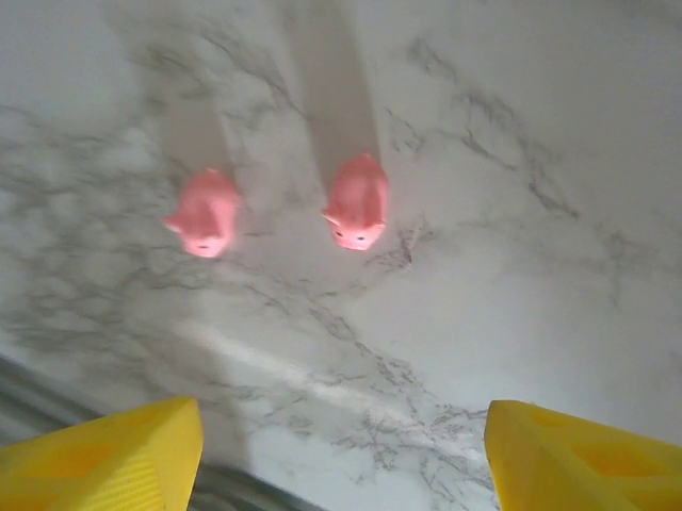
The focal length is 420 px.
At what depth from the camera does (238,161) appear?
0.788 feet

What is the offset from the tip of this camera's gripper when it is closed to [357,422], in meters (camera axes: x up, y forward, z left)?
(-0.057, 0.146, -0.009)

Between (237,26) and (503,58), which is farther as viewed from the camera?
(237,26)

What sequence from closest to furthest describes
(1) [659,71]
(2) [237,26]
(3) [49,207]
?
(1) [659,71] < (2) [237,26] < (3) [49,207]

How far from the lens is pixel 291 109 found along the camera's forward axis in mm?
234

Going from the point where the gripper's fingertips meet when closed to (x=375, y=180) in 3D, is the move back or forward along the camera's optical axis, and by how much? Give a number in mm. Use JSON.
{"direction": "forward", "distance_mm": 114}

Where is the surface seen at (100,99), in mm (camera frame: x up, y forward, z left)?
(96, 251, 145)

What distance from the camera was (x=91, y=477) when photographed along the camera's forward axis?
0.060 m

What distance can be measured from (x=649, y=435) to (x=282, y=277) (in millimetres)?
210

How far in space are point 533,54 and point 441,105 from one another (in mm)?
51

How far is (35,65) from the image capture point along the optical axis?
10.10 inches

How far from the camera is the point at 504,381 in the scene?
8.84 inches

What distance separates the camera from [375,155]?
22.8 cm

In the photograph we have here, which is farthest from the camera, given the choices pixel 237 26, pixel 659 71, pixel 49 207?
pixel 49 207

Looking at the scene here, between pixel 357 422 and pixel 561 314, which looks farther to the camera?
pixel 357 422

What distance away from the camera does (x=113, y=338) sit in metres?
0.260

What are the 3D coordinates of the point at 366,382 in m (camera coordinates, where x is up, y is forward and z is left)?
(-0.070, 0.236, -0.014)

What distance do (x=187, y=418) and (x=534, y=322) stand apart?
189mm

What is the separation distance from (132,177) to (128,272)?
0.058 meters

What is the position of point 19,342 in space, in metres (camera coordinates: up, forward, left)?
(-0.055, 0.271, 0.210)

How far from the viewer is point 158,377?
257 millimetres

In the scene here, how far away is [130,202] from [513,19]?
23.6 centimetres

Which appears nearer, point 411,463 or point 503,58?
point 503,58

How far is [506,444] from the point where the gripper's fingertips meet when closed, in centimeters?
3.4

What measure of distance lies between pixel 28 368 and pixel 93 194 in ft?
0.408

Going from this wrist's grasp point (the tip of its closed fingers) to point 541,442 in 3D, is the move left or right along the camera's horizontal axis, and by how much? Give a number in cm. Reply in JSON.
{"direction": "right", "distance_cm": 3.3}

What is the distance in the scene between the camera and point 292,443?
0.807ft
